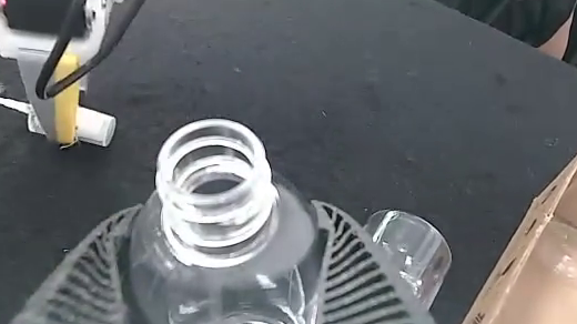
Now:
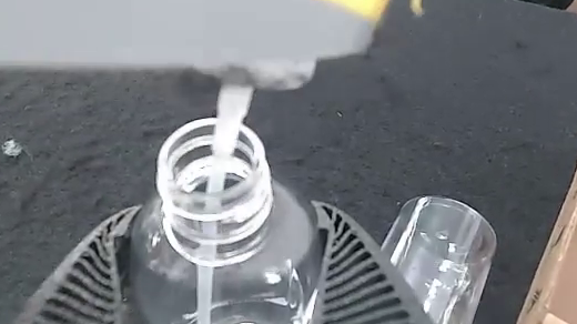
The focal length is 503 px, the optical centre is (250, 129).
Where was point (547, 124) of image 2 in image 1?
[511, 160]
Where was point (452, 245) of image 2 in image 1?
[409, 259]
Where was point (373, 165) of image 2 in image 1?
[348, 169]
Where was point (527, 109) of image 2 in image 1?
[496, 142]
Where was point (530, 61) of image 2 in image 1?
[507, 97]
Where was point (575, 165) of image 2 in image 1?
[529, 202]
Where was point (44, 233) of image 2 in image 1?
[19, 180]
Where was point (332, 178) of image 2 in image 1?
[308, 174]
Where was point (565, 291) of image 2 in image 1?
[500, 316]
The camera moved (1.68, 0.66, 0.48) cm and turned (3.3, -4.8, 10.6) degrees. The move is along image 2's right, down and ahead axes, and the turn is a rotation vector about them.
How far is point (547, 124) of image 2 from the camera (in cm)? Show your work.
In image 1: (511, 160)
Lens distortion: small
With the camera's turn undone = (511, 160) rotated by (-3.3, 4.8, -10.6) degrees = (572, 136)
Parallax in x = 572 - 547 = 25 px
Pixels from centre = 572 - 250 = 322 px
Depth = (focal length × move right - pixels from centre × move ahead) / parallax = (503 × 1.68 - 322 × 0.48) / 25 = (845.04 - 154.56) / 25 = 690.48 / 25 = 27.6 cm
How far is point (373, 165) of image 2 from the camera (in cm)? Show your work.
In image 1: (348, 169)
Lens distortion: small
With the camera's turn undone = (348, 169) rotated by (-3.3, 4.8, -10.6) degrees = (402, 176)
Parallax in x = 402 - 373 = 29 px
Pixels from centre = 402 - 250 = 152 px
Depth = (focal length × move right - pixels from centre × move ahead) / parallax = (503 × 1.68 - 152 × 0.48) / 29 = (845.04 - 72.96) / 29 = 772.08 / 29 = 26.6 cm
